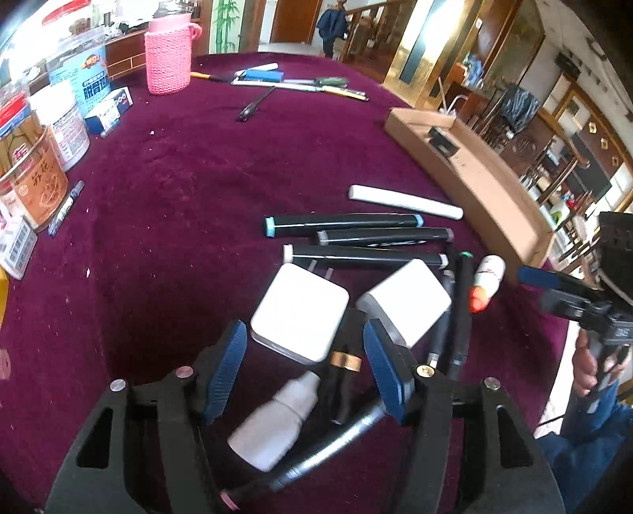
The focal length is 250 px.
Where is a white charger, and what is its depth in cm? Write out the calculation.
Location: (301, 312)
Opposite edges: (263, 296), (335, 332)
Span in pixels = sqrt((335 - 263)**2 + (332 - 296)**2) = 80 px
Physical span ~ 4.6 cm
Depth = focal length * physical span / span in pixels = 250 * 4.6 / 80 = 14.4 cm
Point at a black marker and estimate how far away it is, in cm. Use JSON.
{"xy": [337, 443], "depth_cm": 10.8}
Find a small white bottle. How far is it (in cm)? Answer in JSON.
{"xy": [273, 428], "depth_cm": 10.4}
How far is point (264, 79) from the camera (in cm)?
34.5
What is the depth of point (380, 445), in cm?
12.2
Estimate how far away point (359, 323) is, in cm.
14.8
